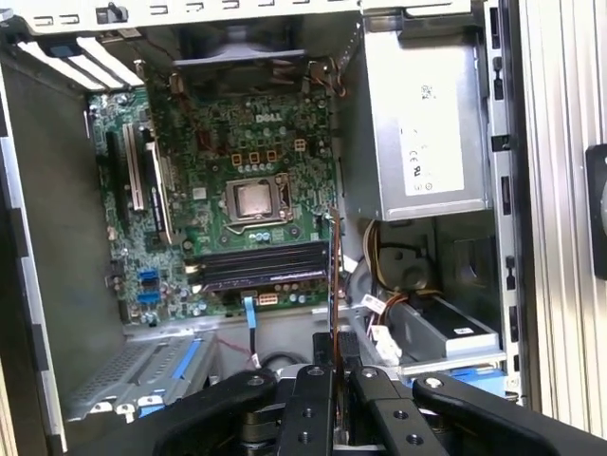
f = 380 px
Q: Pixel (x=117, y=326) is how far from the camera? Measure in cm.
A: ~38.8 cm
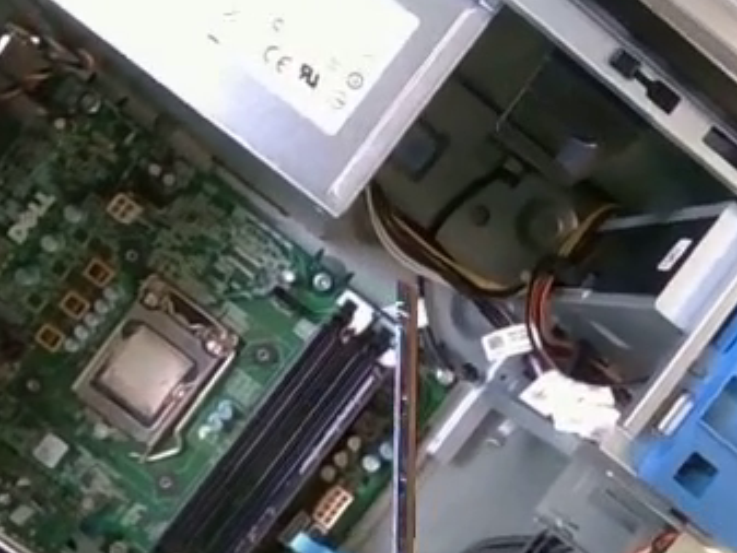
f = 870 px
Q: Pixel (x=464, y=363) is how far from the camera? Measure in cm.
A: ~40.9 cm
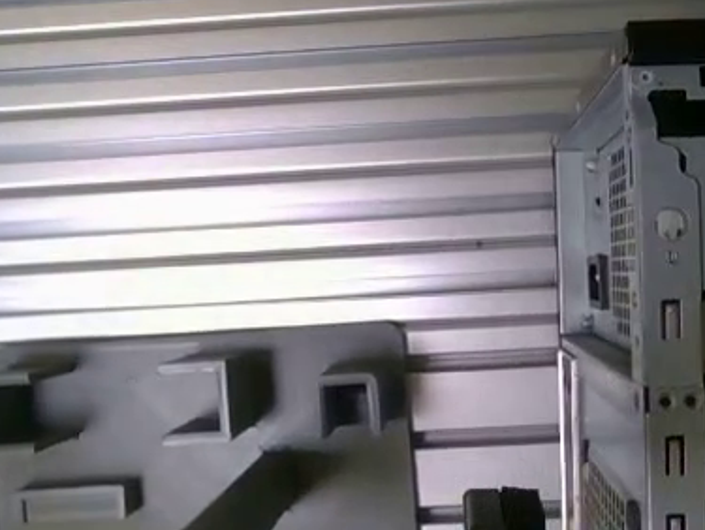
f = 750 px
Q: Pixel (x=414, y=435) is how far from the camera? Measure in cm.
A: ~37.8 cm
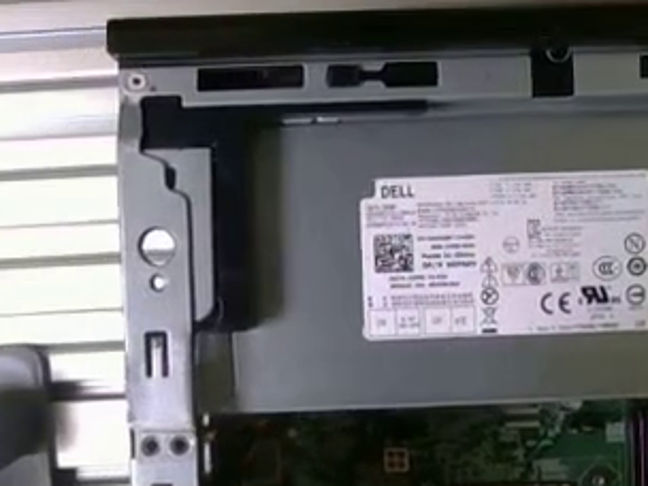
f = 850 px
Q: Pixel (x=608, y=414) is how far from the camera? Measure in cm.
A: ~36.3 cm
